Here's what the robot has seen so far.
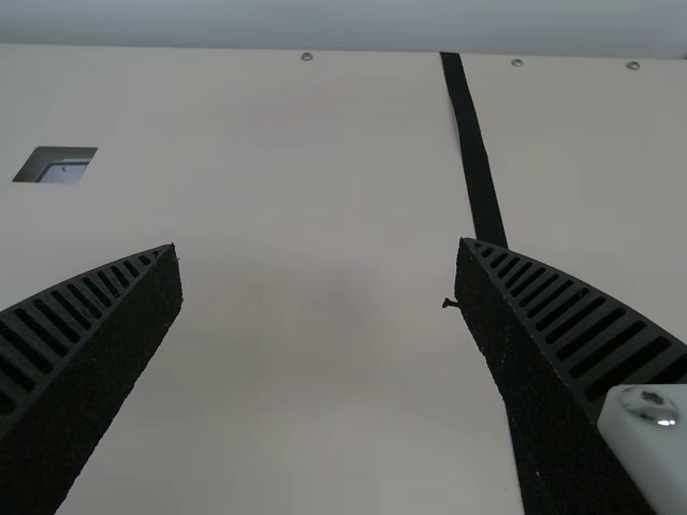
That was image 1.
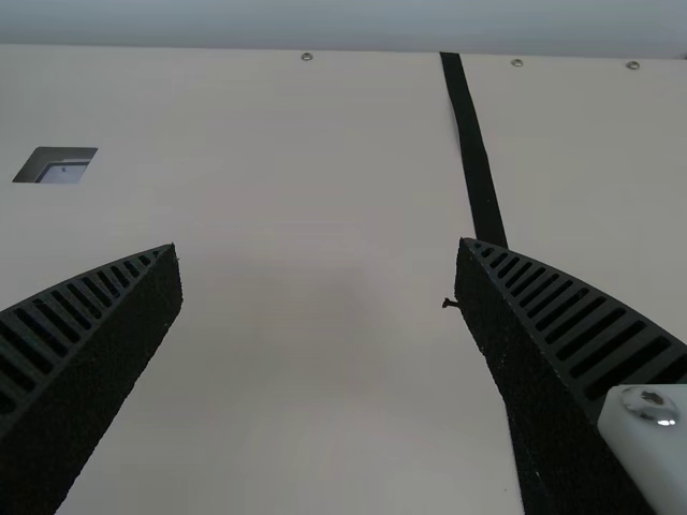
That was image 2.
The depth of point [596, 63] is 20 inches.
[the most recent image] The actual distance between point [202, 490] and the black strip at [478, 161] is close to 13 inches.
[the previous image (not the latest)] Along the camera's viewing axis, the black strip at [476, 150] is 16 inches out.
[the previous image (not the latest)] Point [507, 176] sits 15 inches from the camera.
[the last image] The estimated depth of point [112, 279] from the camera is 4 inches.
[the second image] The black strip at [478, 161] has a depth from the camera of 15 inches.
